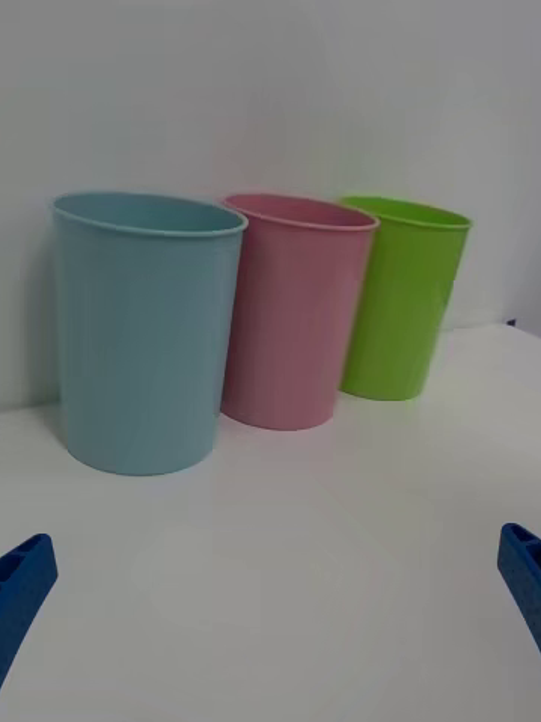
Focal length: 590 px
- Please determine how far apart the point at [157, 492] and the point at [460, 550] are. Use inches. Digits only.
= 10.3
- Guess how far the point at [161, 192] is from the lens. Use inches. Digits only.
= 24.0
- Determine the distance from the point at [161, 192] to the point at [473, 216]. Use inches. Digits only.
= 20.5
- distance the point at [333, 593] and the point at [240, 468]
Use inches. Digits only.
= 7.0
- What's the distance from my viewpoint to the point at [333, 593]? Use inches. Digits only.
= 16.4
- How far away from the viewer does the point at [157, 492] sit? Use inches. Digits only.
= 20.3
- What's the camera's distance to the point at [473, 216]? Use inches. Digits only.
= 35.8
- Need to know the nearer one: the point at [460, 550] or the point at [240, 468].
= point at [460, 550]
